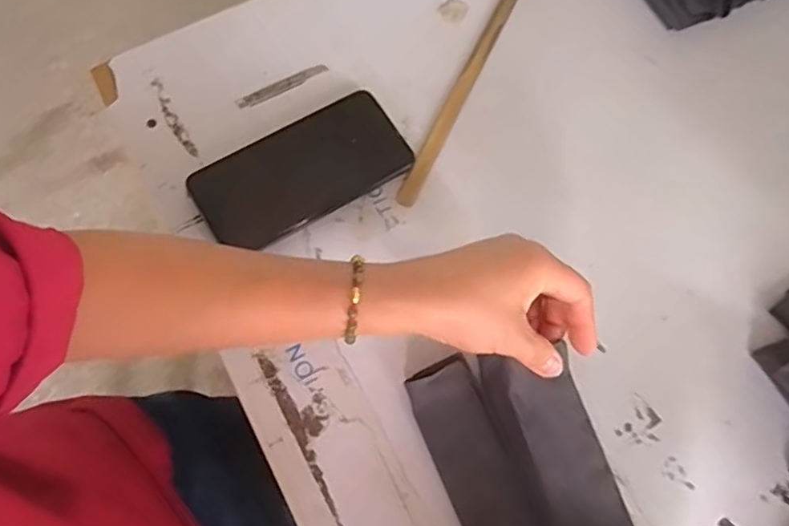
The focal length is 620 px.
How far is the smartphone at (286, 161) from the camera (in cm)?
47.8
